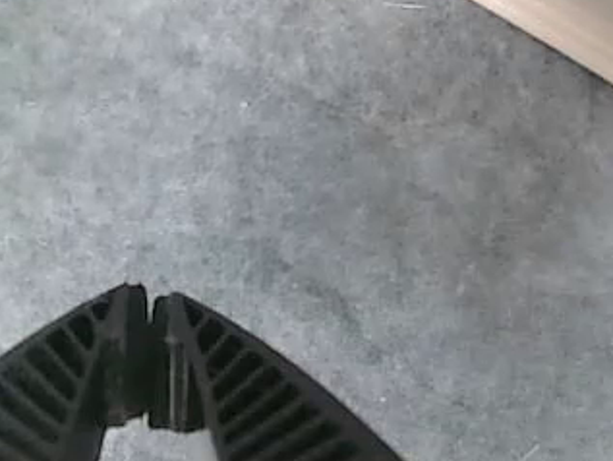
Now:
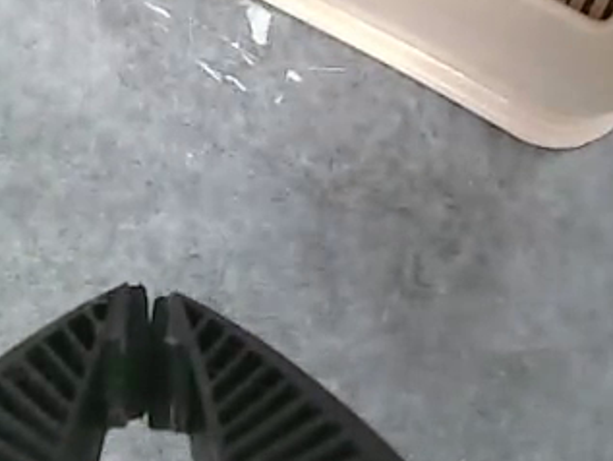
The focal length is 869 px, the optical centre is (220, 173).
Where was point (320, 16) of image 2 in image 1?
out of view
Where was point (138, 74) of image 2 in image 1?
[184, 10]
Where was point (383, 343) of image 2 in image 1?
[455, 319]
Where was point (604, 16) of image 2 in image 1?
out of view
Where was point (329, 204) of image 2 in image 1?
[401, 164]
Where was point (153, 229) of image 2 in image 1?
[201, 190]
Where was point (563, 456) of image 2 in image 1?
out of view
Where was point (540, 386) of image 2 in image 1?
out of view
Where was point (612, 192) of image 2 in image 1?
out of view
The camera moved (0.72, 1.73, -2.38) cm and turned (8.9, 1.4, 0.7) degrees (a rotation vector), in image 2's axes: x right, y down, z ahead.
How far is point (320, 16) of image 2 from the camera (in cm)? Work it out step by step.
Same point in image 1: out of view, so can't triangulate
Depth ~ 19.5 cm
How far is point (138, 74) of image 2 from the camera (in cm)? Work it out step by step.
Same point in image 1: (184, 10)
Lens distortion: small
Corrected for the turn = (184, 10) rotated by (-8.9, -1.4, -0.7) degrees = (162, 147)
Shift in y = 147 - 74 = 73 px
Pixels from centre = 147 - 173 = -26 px
Depth = (focal length * move down - pixels from centre * move ahead) / shift = (869 * 1.73 - (-26) * (-2.38)) / 73 = (1503.37 - 61.88) / 73 = 1441.49 / 73 = 19.7 cm
